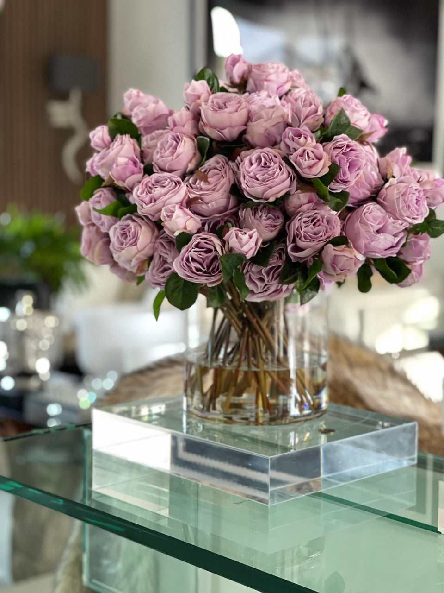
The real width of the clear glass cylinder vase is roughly 0.2m.
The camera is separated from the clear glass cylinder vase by 1.8m.
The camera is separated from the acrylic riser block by 1.7m.
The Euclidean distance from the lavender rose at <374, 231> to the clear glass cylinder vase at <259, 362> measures 0.3m.
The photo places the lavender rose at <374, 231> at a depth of 1.7m.
